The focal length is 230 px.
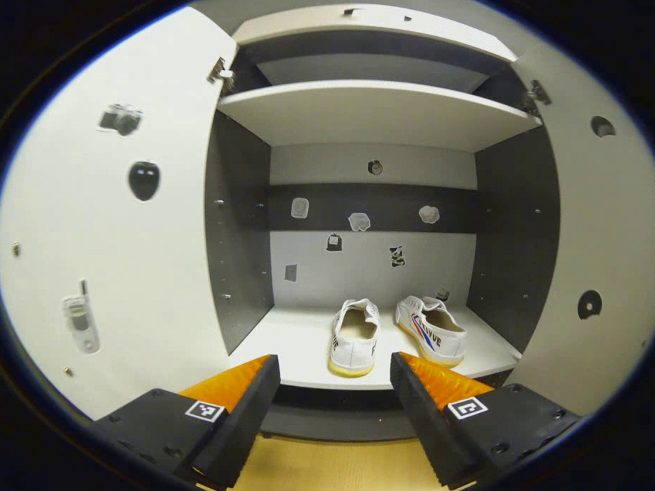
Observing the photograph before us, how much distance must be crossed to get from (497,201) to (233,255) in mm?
501

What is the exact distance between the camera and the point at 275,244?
519 mm

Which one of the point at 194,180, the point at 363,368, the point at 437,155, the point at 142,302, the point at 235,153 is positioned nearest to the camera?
the point at 142,302

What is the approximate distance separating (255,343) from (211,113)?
16.08 inches

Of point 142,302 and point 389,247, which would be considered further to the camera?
point 389,247

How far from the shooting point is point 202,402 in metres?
0.068

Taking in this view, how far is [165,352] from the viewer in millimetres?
157

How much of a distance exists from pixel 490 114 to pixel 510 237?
0.805 ft

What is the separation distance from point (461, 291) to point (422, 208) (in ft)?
0.819

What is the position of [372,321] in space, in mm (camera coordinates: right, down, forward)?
(70, 136, 332)

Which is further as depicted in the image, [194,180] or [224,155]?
[224,155]

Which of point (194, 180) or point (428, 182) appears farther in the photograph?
point (428, 182)

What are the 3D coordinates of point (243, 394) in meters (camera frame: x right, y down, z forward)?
(-0.043, 0.084, 0.084)

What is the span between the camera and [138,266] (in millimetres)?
143

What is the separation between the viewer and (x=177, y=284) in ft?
0.638

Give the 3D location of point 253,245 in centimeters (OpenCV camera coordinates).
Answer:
(-14.4, -0.1, 42.7)

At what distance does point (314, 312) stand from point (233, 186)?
1.142 ft

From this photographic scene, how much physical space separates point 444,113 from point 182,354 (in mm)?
520

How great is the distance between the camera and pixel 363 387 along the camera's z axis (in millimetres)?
246

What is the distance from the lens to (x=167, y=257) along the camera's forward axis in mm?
182

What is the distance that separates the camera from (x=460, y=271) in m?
0.468

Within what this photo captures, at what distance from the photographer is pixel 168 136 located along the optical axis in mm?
158

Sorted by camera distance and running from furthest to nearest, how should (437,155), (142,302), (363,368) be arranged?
(437,155), (363,368), (142,302)
